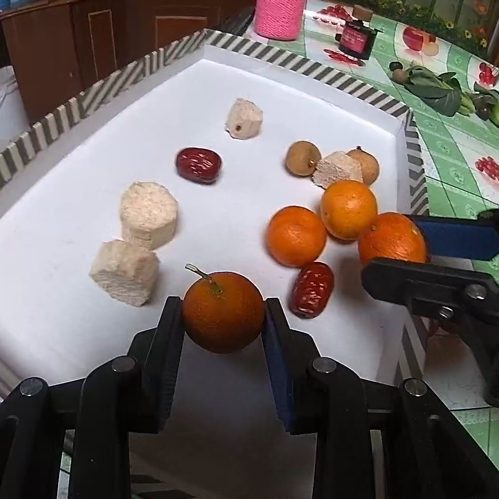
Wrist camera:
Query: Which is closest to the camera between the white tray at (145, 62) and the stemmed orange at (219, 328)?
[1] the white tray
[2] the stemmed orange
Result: [2]
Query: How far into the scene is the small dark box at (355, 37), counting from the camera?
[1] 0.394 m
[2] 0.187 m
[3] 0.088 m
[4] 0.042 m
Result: [1]
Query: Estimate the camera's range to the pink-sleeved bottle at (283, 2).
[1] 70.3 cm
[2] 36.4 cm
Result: [2]
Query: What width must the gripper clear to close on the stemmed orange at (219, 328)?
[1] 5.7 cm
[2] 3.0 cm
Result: [2]
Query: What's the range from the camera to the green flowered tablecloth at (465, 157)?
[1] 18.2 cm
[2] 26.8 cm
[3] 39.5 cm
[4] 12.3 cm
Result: [2]
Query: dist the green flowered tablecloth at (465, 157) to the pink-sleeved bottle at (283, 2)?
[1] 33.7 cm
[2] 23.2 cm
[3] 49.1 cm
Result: [1]
